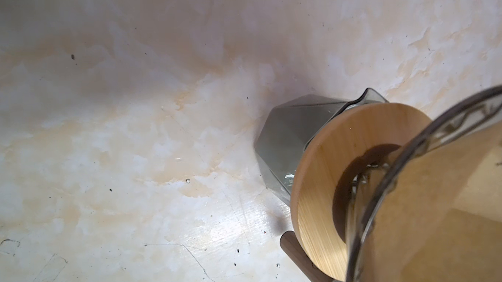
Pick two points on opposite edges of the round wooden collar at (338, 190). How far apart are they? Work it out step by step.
Physical size: about 8.5 cm
Edge pixels: (305, 252), (385, 103)
Size in the image = sqrt((385 - 305)^2 + (252 - 103)^2) = 169 px
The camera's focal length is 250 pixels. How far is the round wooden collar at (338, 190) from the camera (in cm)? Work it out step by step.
Distance = focal length * physical size / size in the image = 250 * 8.5 / 169 = 12.6 cm
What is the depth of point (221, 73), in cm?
20.4
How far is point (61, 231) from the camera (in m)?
0.201
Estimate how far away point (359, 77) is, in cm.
23.6
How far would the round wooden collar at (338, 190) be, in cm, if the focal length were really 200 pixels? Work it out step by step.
Distance = focal length * physical size / size in the image = 200 * 8.5 / 169 = 10.1 cm
